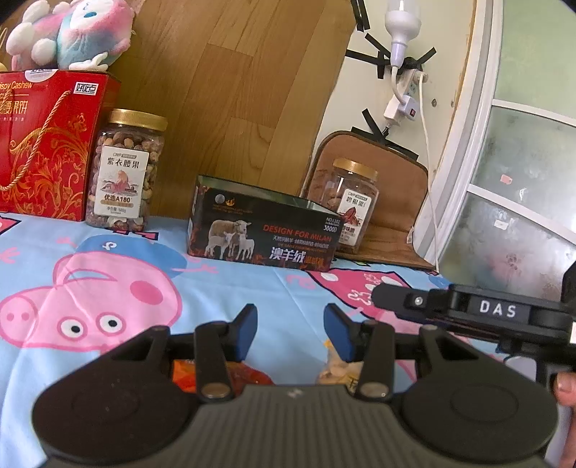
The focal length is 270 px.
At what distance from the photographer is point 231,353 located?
0.091 m

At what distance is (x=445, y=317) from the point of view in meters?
0.125

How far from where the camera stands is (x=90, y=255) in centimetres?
21.2

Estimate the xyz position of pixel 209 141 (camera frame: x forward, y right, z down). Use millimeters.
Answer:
(425, -148, -185)

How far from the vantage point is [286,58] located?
401 millimetres

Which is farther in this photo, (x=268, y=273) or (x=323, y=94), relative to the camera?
(x=323, y=94)

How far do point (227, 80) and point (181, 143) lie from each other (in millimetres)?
136

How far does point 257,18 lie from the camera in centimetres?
34.2

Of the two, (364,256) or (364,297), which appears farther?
(364,256)

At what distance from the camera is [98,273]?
0.637 ft

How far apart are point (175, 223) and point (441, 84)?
0.747 metres

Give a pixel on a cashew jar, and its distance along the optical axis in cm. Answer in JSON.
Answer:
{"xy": [124, 172], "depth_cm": 26.7}

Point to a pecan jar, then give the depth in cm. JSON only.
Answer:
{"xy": [351, 207], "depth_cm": 46.4}

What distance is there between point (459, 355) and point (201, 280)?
23.3 cm

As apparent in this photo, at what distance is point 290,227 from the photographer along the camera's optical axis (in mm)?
333

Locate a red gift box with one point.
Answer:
(47, 143)

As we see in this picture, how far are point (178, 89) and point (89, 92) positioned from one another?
18.0cm

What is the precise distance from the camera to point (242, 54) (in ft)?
1.213

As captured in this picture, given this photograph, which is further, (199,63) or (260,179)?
(260,179)

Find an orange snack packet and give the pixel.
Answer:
[248, 374]

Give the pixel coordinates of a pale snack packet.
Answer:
(338,370)

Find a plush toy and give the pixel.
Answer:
[68,32]

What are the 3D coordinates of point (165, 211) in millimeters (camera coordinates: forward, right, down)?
(418, -220, -61)
